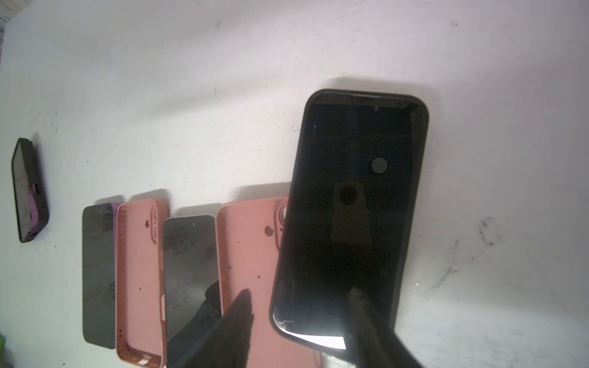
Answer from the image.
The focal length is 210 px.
required lateral move for the dark phone case at (363, 96):
right
remaining gripper advance to the dark phone case at (363, 96):
8.2 cm
Wrist camera up/down from the gripper axis toward the dark phone case at (363, 96):
up
